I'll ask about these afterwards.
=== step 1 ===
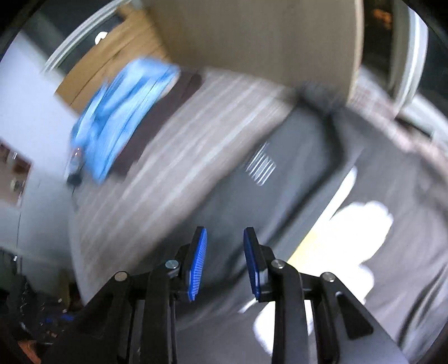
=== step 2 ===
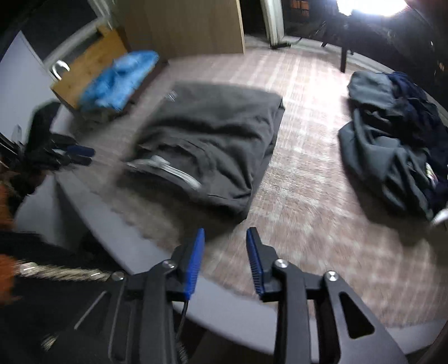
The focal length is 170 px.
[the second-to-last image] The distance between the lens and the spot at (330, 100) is 19.2 cm.
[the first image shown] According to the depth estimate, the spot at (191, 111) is 31.8 cm from the camera.
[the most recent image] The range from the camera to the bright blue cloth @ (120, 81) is 35.1 cm.
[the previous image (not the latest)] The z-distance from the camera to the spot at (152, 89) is 24.4 cm.
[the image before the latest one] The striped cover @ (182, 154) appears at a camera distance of 27.3 cm.
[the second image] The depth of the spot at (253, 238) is 10.3 cm.
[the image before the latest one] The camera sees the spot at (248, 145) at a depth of 23.1 cm.
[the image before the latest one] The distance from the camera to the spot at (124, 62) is 39.2 cm.
